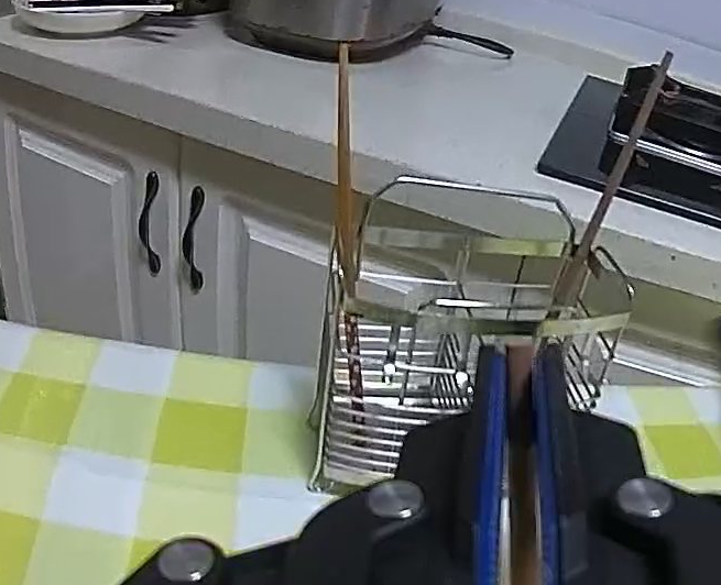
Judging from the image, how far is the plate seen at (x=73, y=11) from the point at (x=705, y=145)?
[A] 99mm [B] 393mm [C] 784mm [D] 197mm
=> [C]
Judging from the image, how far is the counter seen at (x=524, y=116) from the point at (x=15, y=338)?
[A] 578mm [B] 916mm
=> [A]
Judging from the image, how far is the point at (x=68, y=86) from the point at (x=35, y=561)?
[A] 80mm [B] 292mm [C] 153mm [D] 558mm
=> [D]
